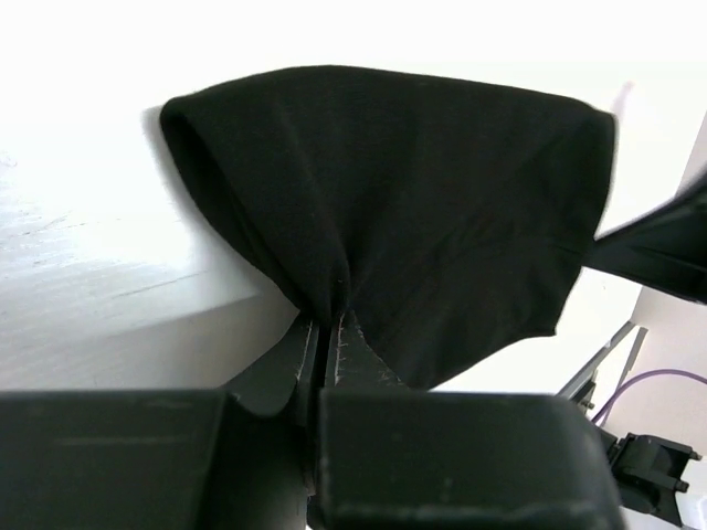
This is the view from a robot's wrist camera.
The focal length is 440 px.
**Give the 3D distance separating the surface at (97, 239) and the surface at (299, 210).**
Best guess: 6.0 centimeters.

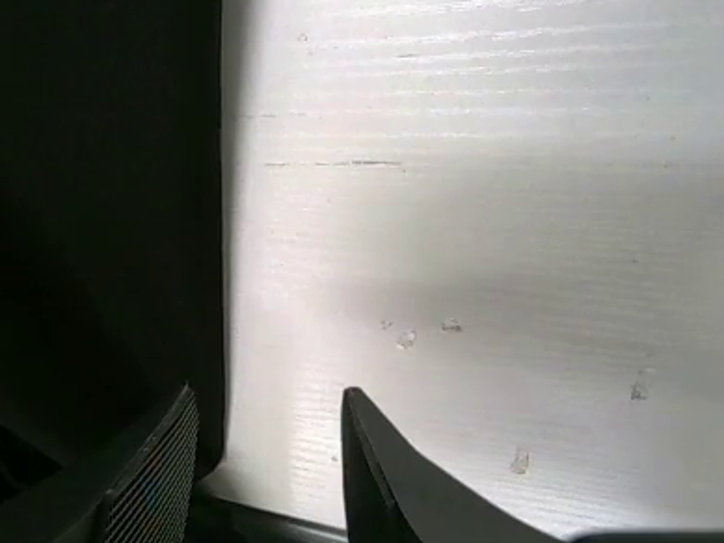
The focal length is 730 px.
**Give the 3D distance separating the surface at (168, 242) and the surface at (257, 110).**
Best guess: 5.2 centimeters.

